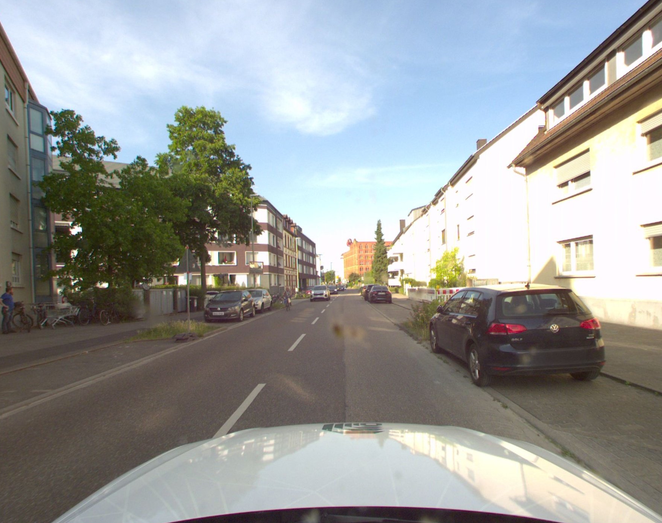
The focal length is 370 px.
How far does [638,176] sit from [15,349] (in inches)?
675

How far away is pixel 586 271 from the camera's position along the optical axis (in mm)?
11757

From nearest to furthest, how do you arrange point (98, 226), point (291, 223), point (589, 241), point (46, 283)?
point (589, 241) < point (98, 226) < point (46, 283) < point (291, 223)

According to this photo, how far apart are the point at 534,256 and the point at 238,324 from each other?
1272 centimetres

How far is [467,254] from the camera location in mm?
27554

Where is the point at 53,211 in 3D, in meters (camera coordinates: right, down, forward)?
(-13.71, -2.39, 18.99)

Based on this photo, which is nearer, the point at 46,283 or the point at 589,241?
the point at 589,241

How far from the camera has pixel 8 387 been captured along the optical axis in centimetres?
617

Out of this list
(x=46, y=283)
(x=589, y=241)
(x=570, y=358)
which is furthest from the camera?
(x=46, y=283)

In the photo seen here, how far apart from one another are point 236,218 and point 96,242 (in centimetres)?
1131

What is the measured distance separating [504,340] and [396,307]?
19542mm

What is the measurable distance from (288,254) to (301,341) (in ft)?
187

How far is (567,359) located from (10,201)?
938 inches

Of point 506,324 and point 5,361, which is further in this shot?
point 5,361

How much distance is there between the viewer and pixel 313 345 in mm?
9240

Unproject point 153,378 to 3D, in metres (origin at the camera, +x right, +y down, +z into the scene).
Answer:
(-3.15, 2.06, 6.54)

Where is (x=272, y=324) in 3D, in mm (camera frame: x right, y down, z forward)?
(-2389, 2601, 15058)

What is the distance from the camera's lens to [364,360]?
7.24 meters

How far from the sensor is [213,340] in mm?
10988

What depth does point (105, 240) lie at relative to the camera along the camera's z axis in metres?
18.5

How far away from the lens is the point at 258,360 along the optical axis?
25.1 feet

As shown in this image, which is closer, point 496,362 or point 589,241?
point 496,362

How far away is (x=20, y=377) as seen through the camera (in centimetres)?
690
